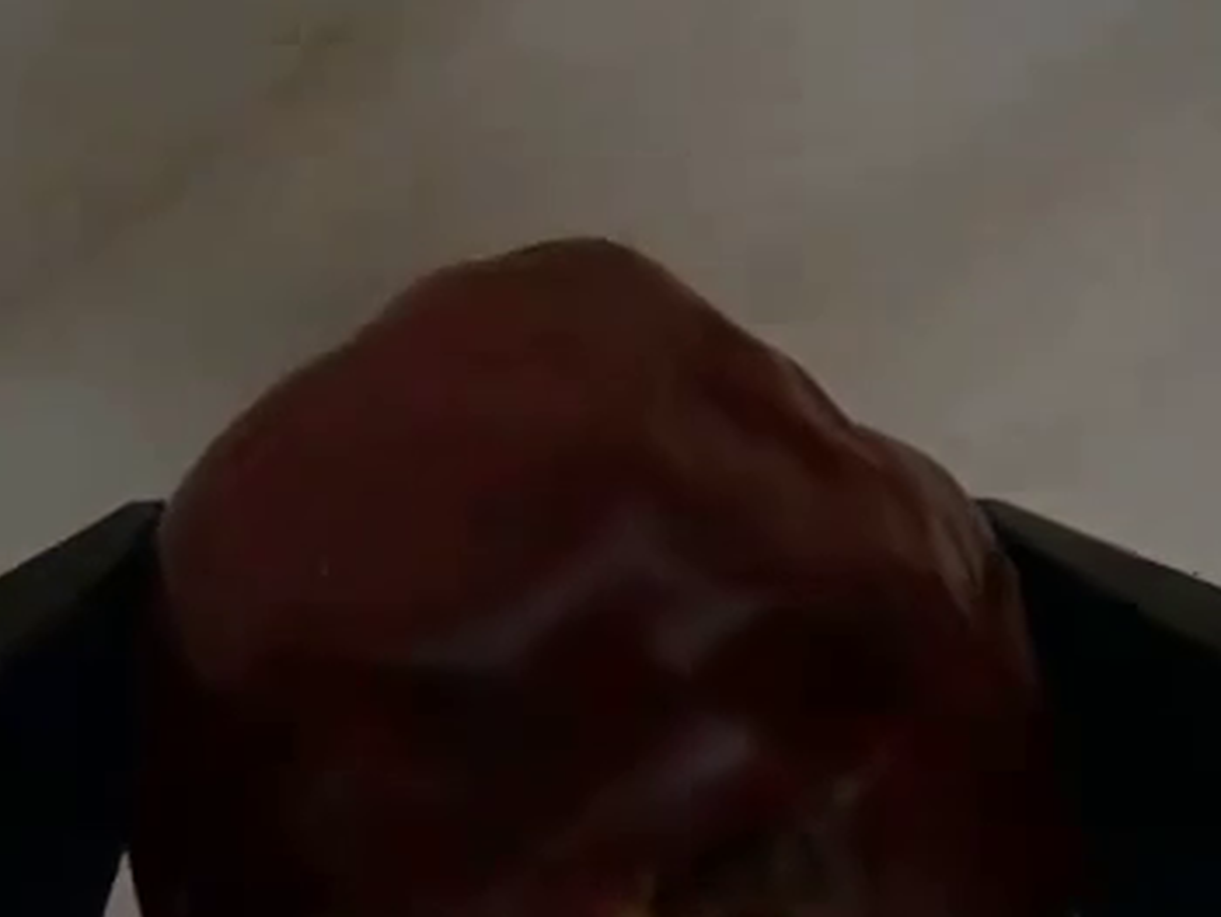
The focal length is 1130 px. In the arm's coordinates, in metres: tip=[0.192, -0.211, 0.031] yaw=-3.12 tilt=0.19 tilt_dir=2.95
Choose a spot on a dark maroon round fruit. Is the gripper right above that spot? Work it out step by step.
Dark maroon round fruit: at (594, 622)
Spot straight below the gripper: (579, 546)
Error right in the picture ≈ -0.010 m
Error up in the picture ≈ 0.019 m (measured in the arm's xy plane; from this camera angle, the point appears below the landing spot)
Picture right, in the arm's axes = (cos(yaw), sin(yaw)) = (cos(-3.12), sin(-3.12)) = (-1.000, -0.022)
Picture up, in the arm's axes = (-sin(yaw), cos(yaw)) = (0.022, -1.000)
Move = error right × picture right + error up × picture up = -0.010 × (-1.000, -0.022) + 0.019 × (0.022, -1.000) = (0.010, -0.019) m
Target = tip + move = (0.192, -0.211) + (0.010, -0.019) = (0.202, -0.230) m
Distance to move = √(0.010² + (-0.019)²) = 0.021 m
Lined up (within 0.02 m)? 0.021 ≥ 0.02, so no
